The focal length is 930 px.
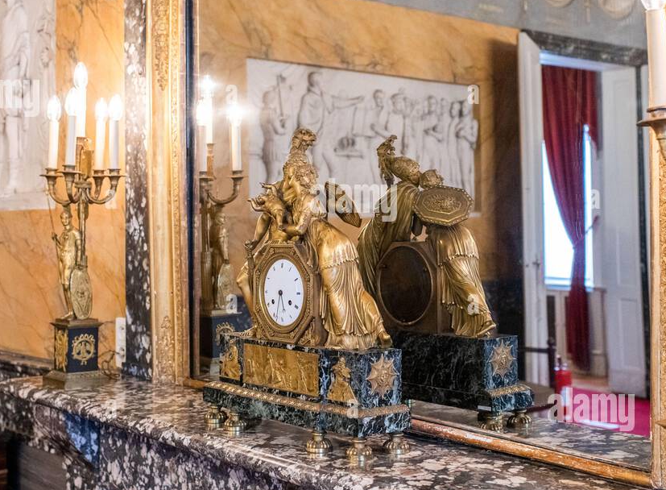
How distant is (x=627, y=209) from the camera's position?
7.49 ft

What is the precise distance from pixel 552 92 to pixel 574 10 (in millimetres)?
215

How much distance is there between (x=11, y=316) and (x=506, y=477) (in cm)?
370

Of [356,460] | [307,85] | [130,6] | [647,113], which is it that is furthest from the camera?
[130,6]

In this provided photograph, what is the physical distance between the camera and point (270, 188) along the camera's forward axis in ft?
9.60

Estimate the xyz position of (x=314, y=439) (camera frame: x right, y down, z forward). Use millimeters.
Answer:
(-55, 579, 2766)

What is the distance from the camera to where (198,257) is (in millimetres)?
3858

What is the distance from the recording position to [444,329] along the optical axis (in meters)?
2.83

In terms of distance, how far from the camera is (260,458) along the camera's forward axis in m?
2.77

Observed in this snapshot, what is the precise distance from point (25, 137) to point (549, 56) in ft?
11.7

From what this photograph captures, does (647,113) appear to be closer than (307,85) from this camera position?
Yes

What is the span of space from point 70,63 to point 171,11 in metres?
1.04

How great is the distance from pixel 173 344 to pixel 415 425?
1404 mm

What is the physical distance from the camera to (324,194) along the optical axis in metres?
3.17

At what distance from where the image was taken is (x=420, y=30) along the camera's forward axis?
114 inches

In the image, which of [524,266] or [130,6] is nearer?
[524,266]

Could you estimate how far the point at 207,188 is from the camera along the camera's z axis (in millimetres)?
3751

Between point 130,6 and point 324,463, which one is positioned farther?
point 130,6

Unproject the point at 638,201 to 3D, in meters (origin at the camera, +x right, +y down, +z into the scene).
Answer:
(0.75, -0.11, 2.26)

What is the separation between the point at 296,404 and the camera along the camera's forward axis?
2.79 meters

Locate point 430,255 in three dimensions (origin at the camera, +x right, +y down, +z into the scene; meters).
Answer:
(0.30, 0.03, 2.86)

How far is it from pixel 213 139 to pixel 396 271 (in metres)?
1.13

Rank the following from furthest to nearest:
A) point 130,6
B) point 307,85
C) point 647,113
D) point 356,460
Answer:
1. point 130,6
2. point 307,85
3. point 356,460
4. point 647,113
